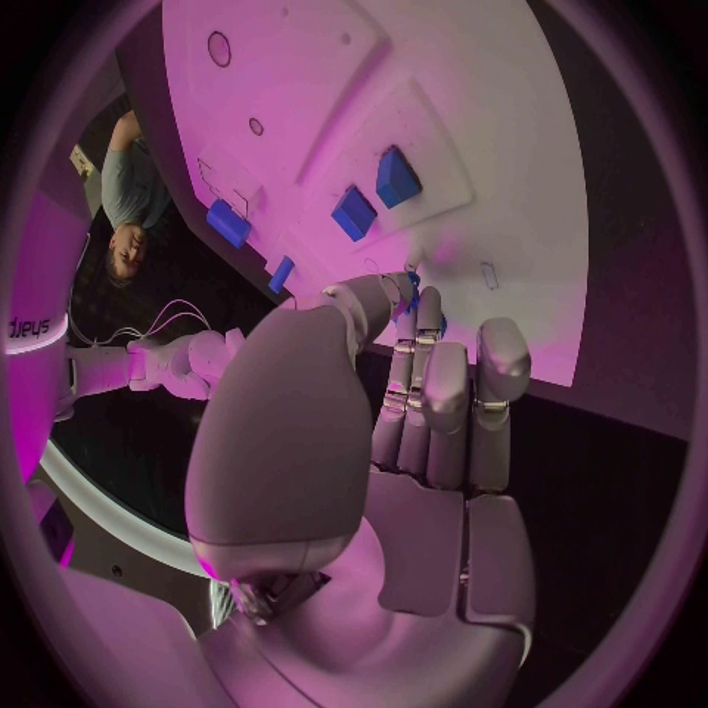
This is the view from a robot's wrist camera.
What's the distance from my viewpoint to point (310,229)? About 0.180 m from the camera.
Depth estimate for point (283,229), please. Estimated at 0.207 m.
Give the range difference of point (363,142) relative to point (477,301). Around -0.062 m, I think.
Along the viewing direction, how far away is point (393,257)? That's 0.159 m.
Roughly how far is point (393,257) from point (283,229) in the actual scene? Around 0.135 m.
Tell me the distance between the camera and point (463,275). I'd say 0.128 m.
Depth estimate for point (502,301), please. Around 0.122 m.
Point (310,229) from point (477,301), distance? Close to 0.160 m.
